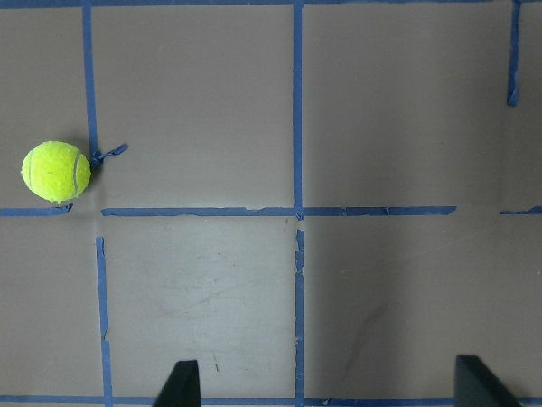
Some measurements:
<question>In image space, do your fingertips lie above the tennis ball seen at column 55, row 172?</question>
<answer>No.</answer>
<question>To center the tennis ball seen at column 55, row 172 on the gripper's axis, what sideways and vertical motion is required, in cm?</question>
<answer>You'd move 26.3 centimetres left and 7.4 centimetres up.</answer>
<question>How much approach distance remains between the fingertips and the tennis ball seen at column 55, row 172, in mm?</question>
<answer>Approximately 288 millimetres.</answer>
